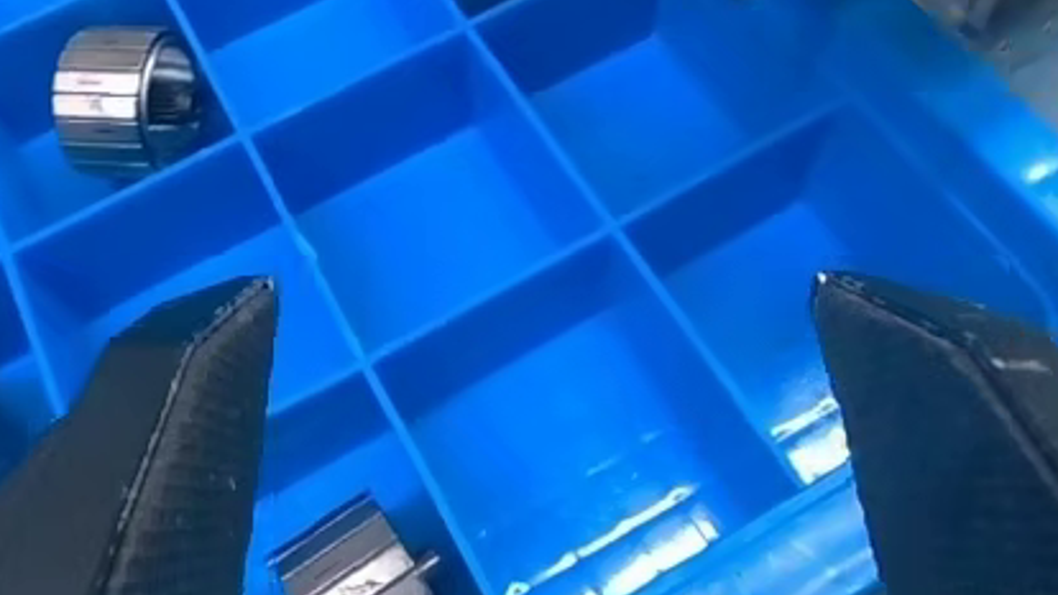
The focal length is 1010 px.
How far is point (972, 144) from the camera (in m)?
0.16
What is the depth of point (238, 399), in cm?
8.9
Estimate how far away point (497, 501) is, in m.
0.19
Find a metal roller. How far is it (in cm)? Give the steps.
Position in the image: (126, 100)
Opposite edges: (54, 102), (203, 102)
Apparent size = 203 − 54 = 149 px
Actual size ≈ 3.2 cm
Distance from the camera = focal length × actual size / apparent size = 1010 × 3.2 / 149 = 21.7 cm
